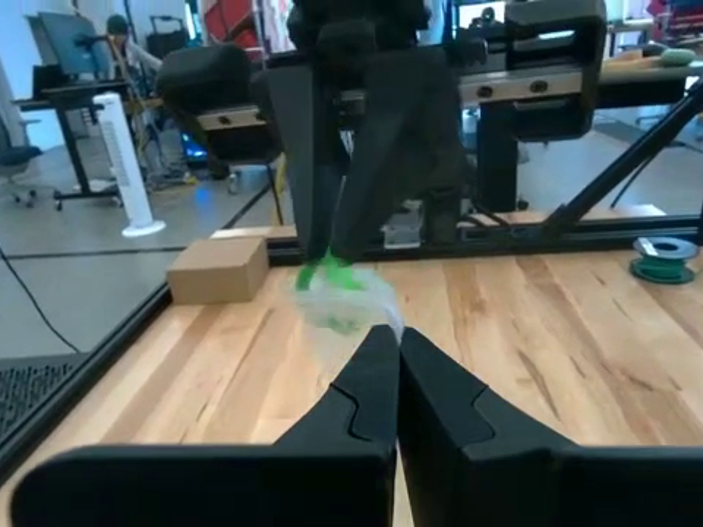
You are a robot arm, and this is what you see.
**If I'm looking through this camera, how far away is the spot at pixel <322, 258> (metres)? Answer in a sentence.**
Seen from the camera, the spot at pixel <322, 258> lies at a depth of 0.16 m.

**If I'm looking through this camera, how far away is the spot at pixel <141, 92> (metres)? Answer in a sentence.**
Seen from the camera, the spot at pixel <141, 92> lies at a depth of 3.98 m.

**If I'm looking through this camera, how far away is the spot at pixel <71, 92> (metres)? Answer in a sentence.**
Seen from the camera, the spot at pixel <71, 92> lies at a depth of 3.64 m.

